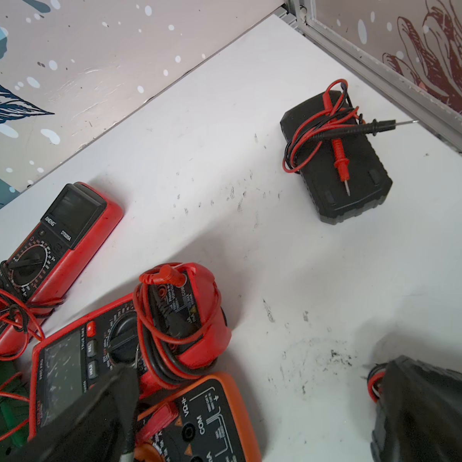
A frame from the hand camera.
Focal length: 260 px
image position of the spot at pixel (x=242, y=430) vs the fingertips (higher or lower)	Lower.
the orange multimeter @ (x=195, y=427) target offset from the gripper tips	Left by 4.5 cm, down by 11.2 cm and forward by 4.3 cm.
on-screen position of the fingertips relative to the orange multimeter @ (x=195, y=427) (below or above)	Above.
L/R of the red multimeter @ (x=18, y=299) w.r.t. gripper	Left.
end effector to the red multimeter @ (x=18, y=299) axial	13.3 cm.
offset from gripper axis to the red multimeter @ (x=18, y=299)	Left by 23.6 cm and down by 8.3 cm.
